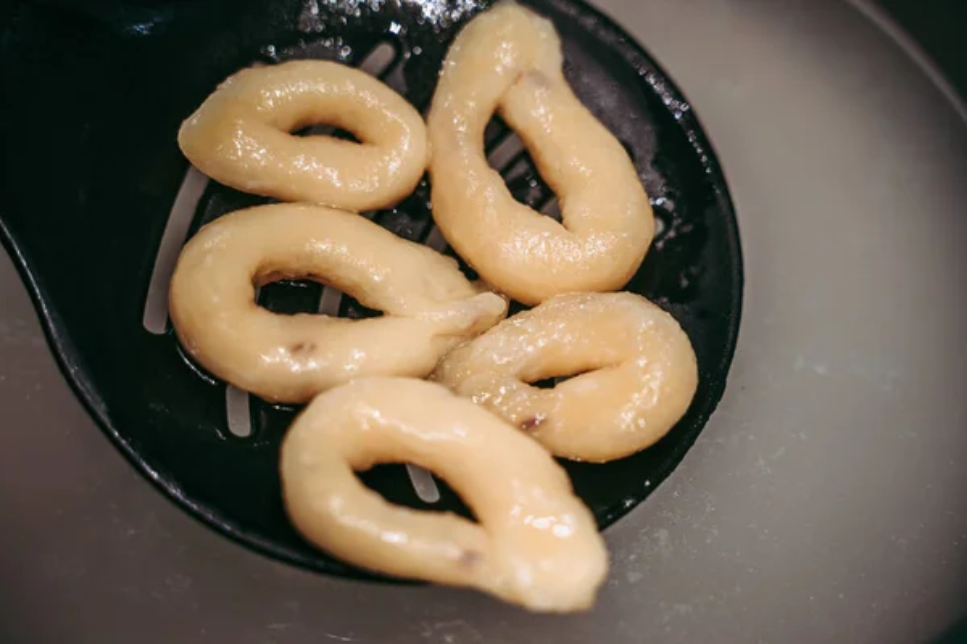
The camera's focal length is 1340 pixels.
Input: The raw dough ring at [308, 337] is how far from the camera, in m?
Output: Depth: 0.197 m.
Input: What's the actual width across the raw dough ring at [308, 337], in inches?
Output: It measures about 1.1 in.
